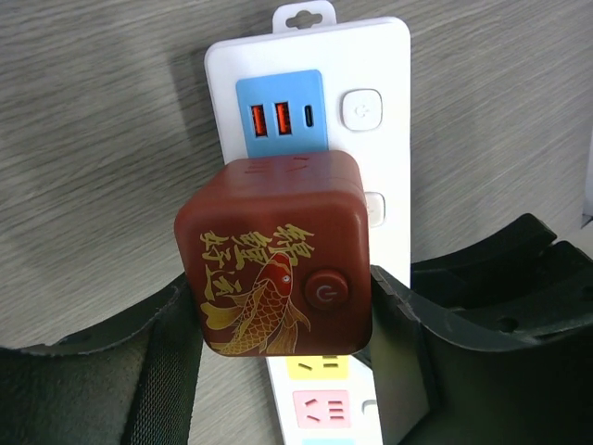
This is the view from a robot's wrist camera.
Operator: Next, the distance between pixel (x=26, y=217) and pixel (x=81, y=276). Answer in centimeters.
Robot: Somewhere around 3.3 centimeters.
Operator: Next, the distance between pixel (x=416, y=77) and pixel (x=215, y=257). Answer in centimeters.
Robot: Somewhere around 18.9 centimeters.
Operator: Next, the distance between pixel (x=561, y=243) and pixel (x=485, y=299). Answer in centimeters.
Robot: Somewhere around 4.8 centimeters.
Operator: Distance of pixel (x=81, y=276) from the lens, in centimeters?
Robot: Looks like 16.0 centimeters.
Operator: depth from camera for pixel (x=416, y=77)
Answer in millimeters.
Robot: Somewhere near 228 millimeters.
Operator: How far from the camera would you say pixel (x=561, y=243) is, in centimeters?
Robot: I'd say 18.4 centimeters.
